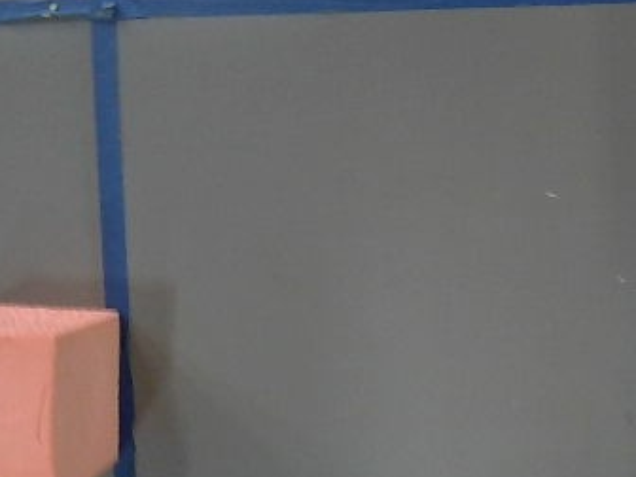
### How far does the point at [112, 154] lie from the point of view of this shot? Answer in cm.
35.8 centimetres

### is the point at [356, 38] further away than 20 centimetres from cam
yes

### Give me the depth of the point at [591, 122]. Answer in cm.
33.3 centimetres

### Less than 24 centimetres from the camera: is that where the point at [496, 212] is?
no

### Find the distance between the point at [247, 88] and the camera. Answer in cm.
35.0 centimetres

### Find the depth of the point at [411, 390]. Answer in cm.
34.8 centimetres

